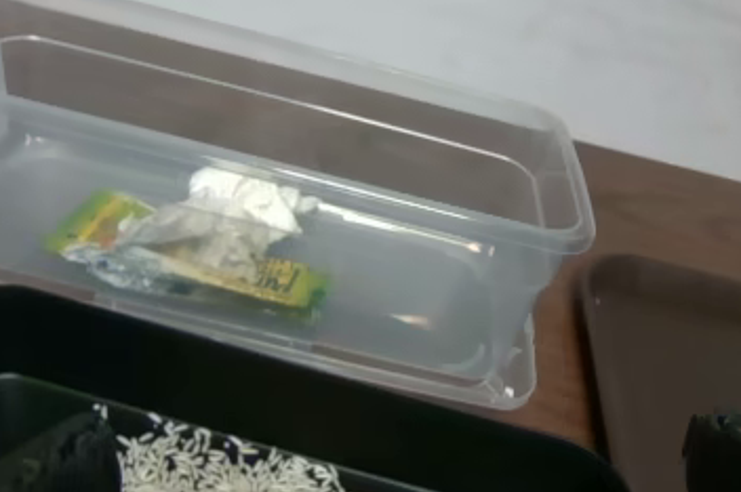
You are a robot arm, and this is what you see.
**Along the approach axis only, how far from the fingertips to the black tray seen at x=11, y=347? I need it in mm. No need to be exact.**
151 millimetres

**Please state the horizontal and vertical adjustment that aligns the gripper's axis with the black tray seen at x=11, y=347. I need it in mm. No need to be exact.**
157 millimetres left, 102 millimetres down

